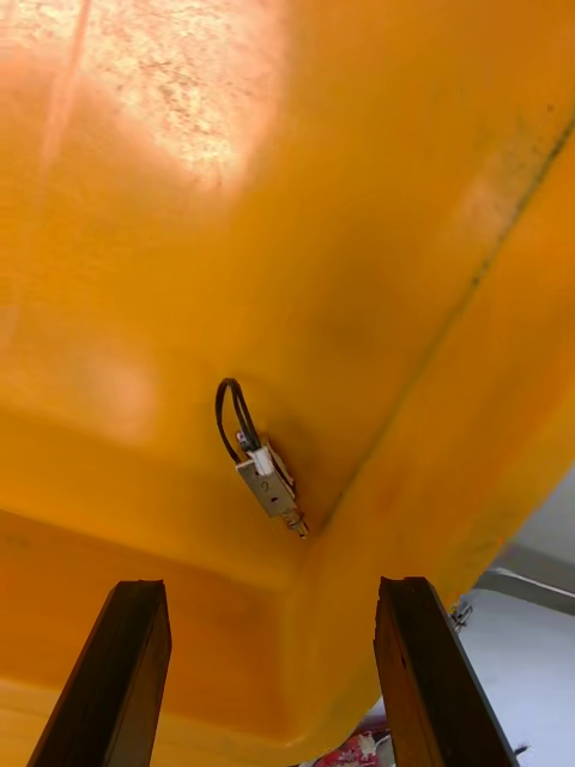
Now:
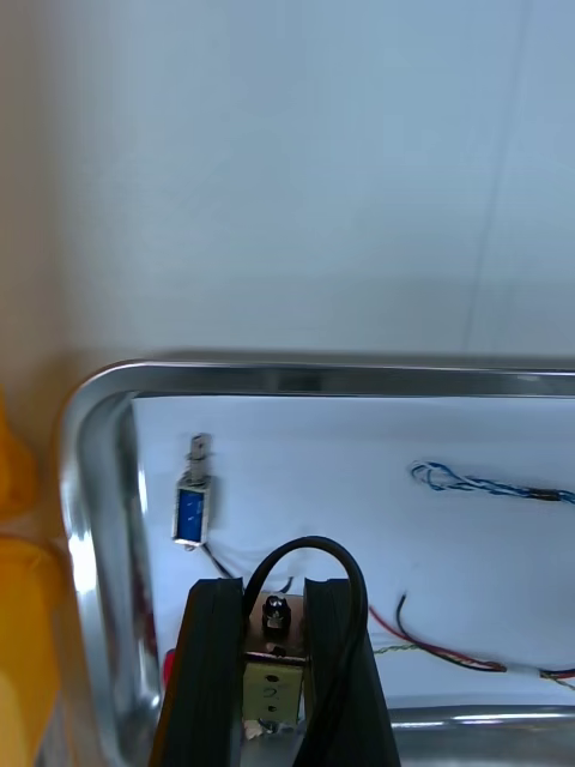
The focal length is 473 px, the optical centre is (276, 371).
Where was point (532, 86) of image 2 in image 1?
out of view
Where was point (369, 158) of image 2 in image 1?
out of view
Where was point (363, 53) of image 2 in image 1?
out of view
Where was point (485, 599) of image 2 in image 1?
out of view
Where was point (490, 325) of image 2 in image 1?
out of view
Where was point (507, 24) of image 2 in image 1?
out of view
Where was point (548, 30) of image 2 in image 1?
out of view
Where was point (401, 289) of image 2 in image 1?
out of view
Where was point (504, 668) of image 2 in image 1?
out of view
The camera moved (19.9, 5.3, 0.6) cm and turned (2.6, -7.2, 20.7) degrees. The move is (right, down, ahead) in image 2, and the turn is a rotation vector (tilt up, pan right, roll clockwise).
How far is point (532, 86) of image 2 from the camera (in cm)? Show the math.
Match in image 1: out of view, so can't triangulate
Depth ≈ 17.5 cm
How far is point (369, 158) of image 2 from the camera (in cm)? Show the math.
Match in image 1: out of view, so can't triangulate
Depth ≈ 18.0 cm
